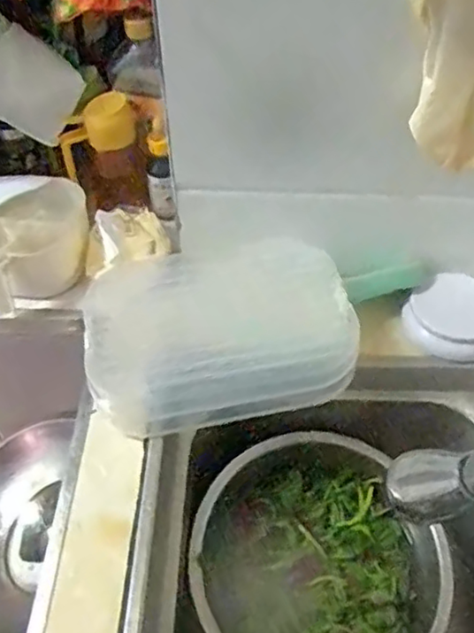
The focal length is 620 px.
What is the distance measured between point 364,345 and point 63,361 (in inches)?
33.83

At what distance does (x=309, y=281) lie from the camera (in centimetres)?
72.9

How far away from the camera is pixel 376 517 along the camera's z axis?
2.551 feet

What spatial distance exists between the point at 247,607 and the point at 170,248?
424mm

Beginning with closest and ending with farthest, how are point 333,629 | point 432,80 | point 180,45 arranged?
point 432,80
point 180,45
point 333,629

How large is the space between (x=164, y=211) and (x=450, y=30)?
0.471 meters

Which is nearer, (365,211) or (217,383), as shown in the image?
(217,383)

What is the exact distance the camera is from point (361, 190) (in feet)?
2.382

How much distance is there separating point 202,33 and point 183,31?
20 millimetres

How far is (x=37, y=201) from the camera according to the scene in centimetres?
79.8

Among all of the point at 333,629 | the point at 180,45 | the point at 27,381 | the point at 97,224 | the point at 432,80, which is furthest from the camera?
the point at 27,381

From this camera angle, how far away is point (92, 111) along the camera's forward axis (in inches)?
30.34

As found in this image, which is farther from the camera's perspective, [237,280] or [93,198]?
[93,198]

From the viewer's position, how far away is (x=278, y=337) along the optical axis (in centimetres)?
69.4

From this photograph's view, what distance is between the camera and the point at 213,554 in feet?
2.459

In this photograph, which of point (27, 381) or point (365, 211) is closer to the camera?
point (365, 211)

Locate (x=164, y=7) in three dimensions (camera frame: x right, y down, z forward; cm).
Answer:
(-7.0, -29.5, 57.3)

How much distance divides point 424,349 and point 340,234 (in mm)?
171

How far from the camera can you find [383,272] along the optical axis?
748 millimetres

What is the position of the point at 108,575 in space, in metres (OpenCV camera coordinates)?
(-0.118, 0.237, 0.608)

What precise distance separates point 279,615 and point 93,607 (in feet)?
0.702

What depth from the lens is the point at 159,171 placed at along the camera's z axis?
839 mm

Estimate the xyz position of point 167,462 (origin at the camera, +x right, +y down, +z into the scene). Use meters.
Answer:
(-0.073, 0.152, 0.679)
